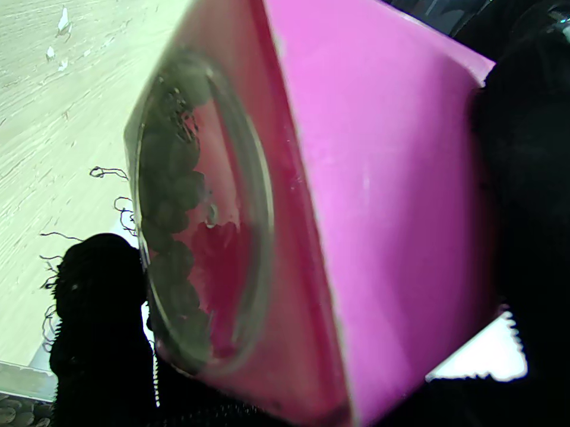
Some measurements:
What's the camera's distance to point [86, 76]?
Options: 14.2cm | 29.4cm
29.4cm
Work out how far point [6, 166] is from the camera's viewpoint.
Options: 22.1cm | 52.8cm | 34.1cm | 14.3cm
22.1cm
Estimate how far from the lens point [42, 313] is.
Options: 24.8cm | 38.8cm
38.8cm
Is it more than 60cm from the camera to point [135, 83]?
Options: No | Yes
No
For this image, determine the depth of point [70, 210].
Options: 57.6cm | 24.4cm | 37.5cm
37.5cm
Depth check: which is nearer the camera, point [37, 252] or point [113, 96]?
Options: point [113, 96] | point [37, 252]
point [37, 252]
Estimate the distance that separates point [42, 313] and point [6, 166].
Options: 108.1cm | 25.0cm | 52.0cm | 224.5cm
25.0cm
